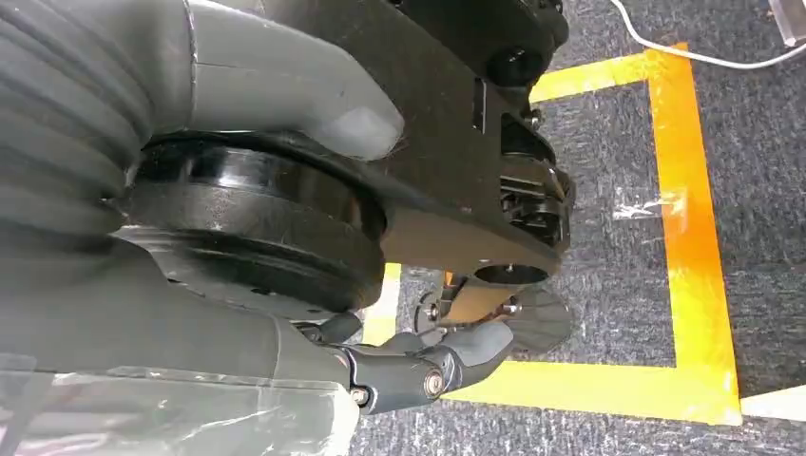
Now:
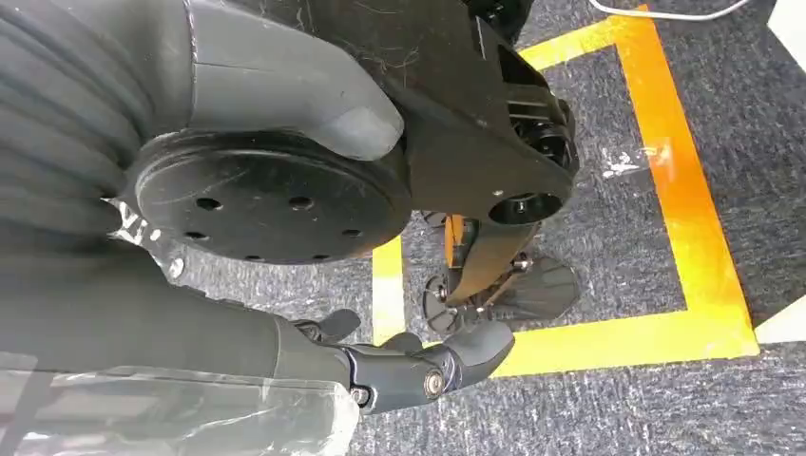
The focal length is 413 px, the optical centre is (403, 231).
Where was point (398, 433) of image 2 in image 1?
[373, 440]
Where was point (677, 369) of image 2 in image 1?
[656, 425]
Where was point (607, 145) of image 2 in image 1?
[623, 185]
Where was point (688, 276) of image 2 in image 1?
[682, 334]
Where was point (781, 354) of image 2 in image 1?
[764, 430]
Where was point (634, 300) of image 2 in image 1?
[624, 349]
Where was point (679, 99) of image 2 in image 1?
[703, 148]
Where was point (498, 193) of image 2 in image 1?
[483, 260]
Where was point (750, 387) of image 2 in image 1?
[726, 455]
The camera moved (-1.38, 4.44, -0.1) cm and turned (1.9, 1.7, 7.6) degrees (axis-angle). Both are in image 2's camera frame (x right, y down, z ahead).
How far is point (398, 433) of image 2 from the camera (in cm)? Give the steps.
Match in image 1: (373, 440)
Lens distortion: small
Corrected for the turn = (373, 440) rotated by (-1.9, -1.7, -7.6) degrees = (389, 461)
Shift in y = 461 - 433 = 28 px
Pixels from centre = 461 - 231 = 230 px
Depth = (focal length * move down - pixels from centre * move ahead) / shift = (413 * 4.44 - 230 * (-0.1)) / 28 = (1833.72 - (-23)) / 28 = 1856.72 / 28 = 66.3 cm
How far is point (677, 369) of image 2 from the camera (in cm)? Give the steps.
Match in image 1: (656, 425)
Lens distortion: small
Corrected for the turn = (656, 425) rotated by (-1.9, -1.7, -7.6) degrees = (667, 404)
Shift in y = 404 - 369 = 35 px
Pixels from centre = 404 - 231 = 173 px
Depth = (focal length * move down - pixels from centre * move ahead) / shift = (413 * 4.44 - 173 * (-0.1)) / 35 = (1833.72 - (-17.3)) / 35 = 1851.02 / 35 = 52.9 cm
